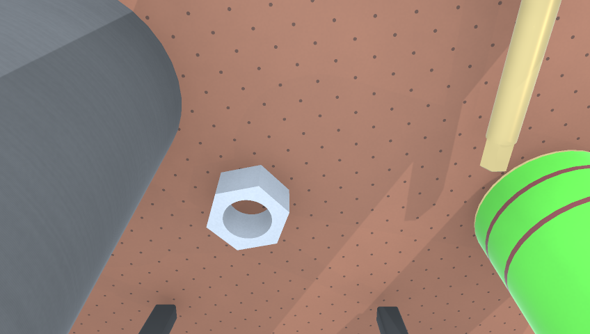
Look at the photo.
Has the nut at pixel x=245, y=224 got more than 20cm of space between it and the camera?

no

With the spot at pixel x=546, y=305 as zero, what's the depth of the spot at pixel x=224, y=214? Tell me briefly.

About 3.0cm further away.

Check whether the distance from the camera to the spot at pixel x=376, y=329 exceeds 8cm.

yes

